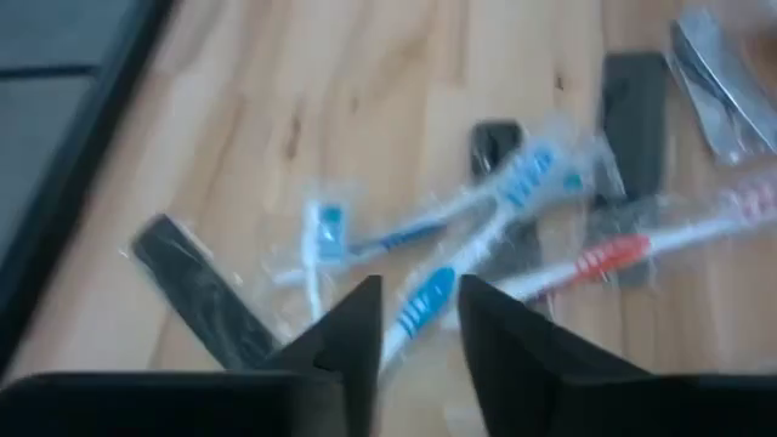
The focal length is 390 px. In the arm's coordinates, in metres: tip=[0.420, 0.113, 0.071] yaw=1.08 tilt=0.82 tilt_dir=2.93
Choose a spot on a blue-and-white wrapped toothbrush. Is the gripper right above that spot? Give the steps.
Blue-and-white wrapped toothbrush: at (427, 295)
Where the gripper would land: (462, 334)
Offset right in the picture ≈ -0.013 m
Offset up in the picture ≈ 0.016 m
Picture right, in the arm's axes = (cos(yaw), sin(yaw)) = (cos(1.08), sin(1.08)) = (0.471, 0.882)
Picture up, in the arm's axes = (-sin(yaw), cos(yaw)) = (-0.882, 0.471)
Move = offset right × picture right + offset up × picture up = -0.013 × (0.471, 0.882) + 0.016 × (-0.882, 0.471) = (-0.020, -0.004) m
New position = tip + move = (0.420, 0.113) + (-0.020, -0.004) = (0.400, 0.109) m
Distance to move = √((-0.020)² + (-0.004)²) = 0.02040 m
Lined up (within 0.02 m)? 0.02040 ≥ 0.02, so no
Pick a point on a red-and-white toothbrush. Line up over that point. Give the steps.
Red-and-white toothbrush: at (607, 255)
Where the gripper would land: (462, 334)
Offset right in the picture ≈ 0.066 m
Offset up in the picture ≈ 0.031 m
Picture right, in the arm's axes = (cos(yaw), sin(yaw)) = (cos(1.08), sin(1.08)) = (0.471, 0.882)
Picture up, in the arm's axes = (-sin(yaw), cos(yaw)) = (-0.882, 0.471)
Move = offset right × picture right + offset up × picture up = 0.066 × (0.471, 0.882) + 0.031 × (-0.882, 0.471) = (0.004, 0.073) m
New position = tip + move = (0.420, 0.113) + (0.004, 0.073) = (0.424, 0.186) m
Distance to move = √(0.004² + 0.073²) = 0.073 m
Lined up before the move (within 0.02 m)? 0.073 ≥ 0.02, so no
